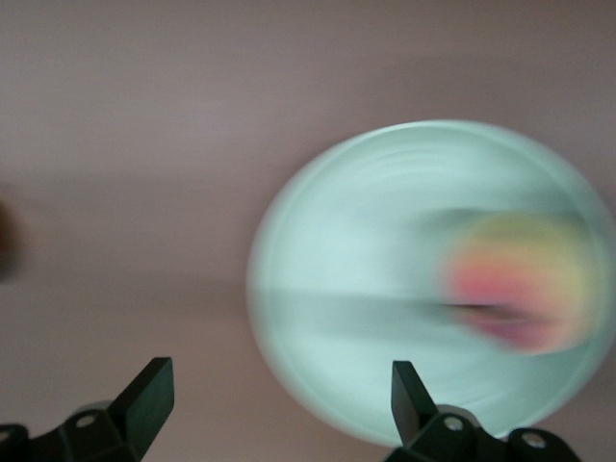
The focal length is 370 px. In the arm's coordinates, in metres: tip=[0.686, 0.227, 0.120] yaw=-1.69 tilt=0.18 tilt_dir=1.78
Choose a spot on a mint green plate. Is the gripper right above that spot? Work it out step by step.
Mint green plate: pixel (351, 238)
Going straight down, the gripper lands at: (318, 292)
Gap right in the image ≈ 0.024 m
Gap up in the image ≈ 0.039 m
Image right, in the arm's axes = (cos(yaw), sin(yaw)) = (cos(-1.69), sin(-1.69)) = (-0.119, -0.993)
Image up, in the arm's axes = (-sin(yaw), cos(yaw)) = (0.993, -0.119)
Move = gap right × image right + gap up × image up = 0.024 × (-0.119, -0.993) + 0.039 × (0.993, -0.119) = (0.036, -0.028) m
New position = tip + move = (0.686, 0.227) + (0.036, -0.028) = (0.722, 0.199) m
Distance to move = √(0.036² + (-0.028)²) = 0.046 m
Lined up (within 0.02 m)? 0.046 ≥ 0.02, so no
